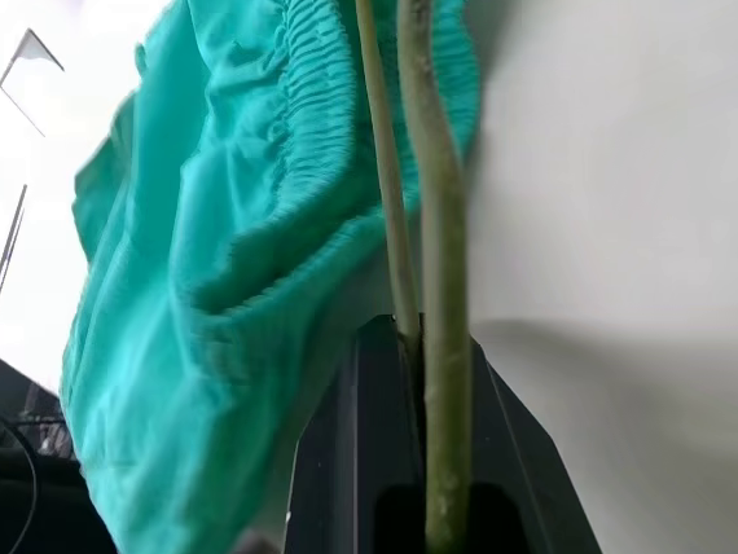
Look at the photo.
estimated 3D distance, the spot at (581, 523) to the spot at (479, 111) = 3.6 inches.
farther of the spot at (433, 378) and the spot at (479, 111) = The spot at (479, 111).
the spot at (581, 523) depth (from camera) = 2.3 inches.
